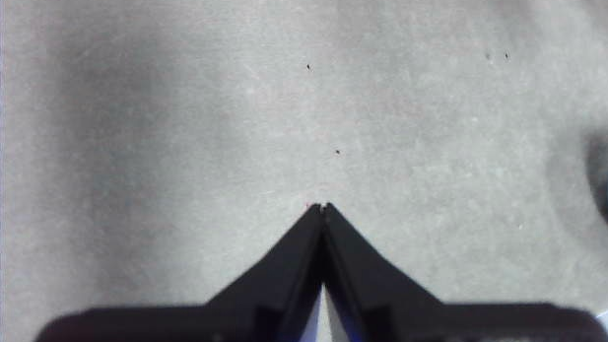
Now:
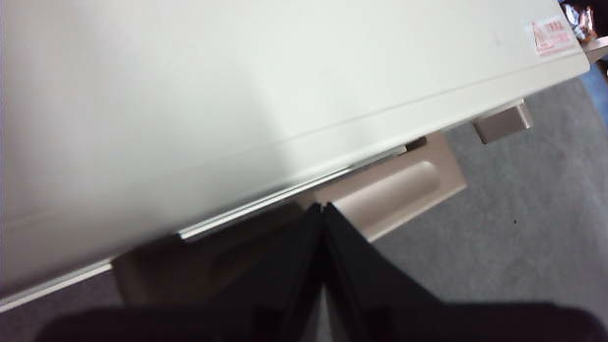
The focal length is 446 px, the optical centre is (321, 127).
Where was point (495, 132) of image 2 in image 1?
out of view
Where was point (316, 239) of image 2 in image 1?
on the gripper
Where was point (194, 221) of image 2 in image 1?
out of view
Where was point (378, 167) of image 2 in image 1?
out of view
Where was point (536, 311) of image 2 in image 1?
on the gripper
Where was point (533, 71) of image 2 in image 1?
out of view
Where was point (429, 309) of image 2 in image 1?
on the gripper
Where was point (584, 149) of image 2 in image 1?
out of view
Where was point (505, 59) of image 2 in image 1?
out of view
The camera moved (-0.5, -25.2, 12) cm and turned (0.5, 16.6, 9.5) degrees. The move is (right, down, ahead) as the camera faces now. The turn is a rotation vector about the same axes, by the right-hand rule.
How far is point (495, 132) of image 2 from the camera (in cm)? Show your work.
Same point in image 1: out of view, so can't triangulate
Depth ≈ 28.9 cm
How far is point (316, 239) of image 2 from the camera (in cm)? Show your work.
Same point in image 1: it moves with the camera, so can't triangulate
Depth ≈ 10.8 cm
